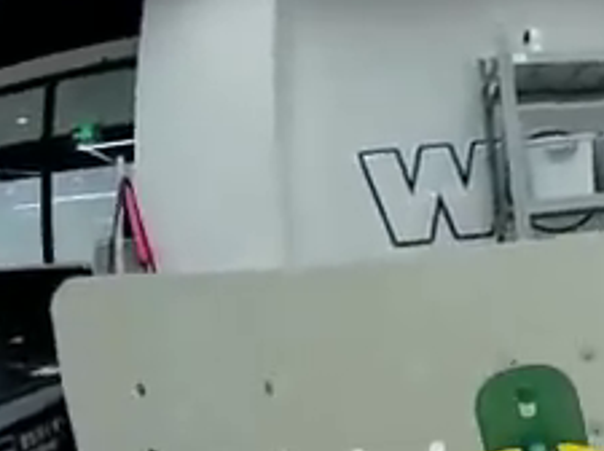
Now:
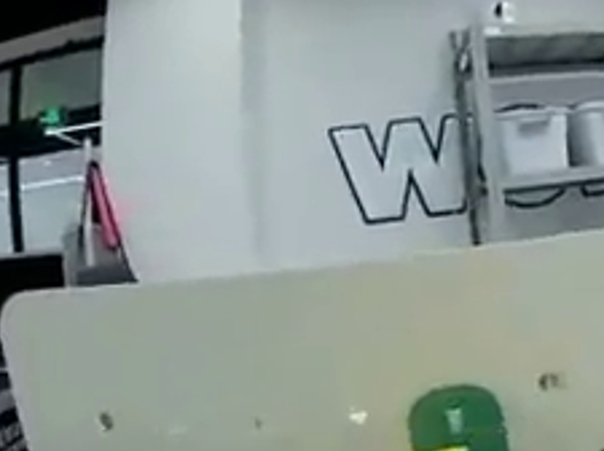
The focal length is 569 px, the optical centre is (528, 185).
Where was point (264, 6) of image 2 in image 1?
[296, 30]
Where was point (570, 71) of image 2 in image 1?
[598, 98]
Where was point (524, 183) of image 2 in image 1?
[551, 208]
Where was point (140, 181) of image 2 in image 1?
[172, 198]
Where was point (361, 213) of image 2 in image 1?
[390, 236]
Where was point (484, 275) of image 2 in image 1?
[455, 273]
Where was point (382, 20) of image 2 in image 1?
[413, 46]
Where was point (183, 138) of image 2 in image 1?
[216, 158]
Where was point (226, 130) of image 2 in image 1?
[258, 151]
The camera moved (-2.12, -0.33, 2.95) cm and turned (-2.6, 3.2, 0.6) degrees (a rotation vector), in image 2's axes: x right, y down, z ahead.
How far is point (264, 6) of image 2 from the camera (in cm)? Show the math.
Match in image 1: (296, 30)
Lens distortion: too large to triangulate
Depth ~ 245.5 cm
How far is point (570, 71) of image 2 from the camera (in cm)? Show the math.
Match in image 1: (598, 98)
Lens distortion: small
Corrected for the turn = (598, 98) rotated by (2.6, -3.2, -0.6) degrees = (565, 71)
Shift in x = 565 - 570 = -5 px, too small to triangulate
Depth ~ 273.7 cm
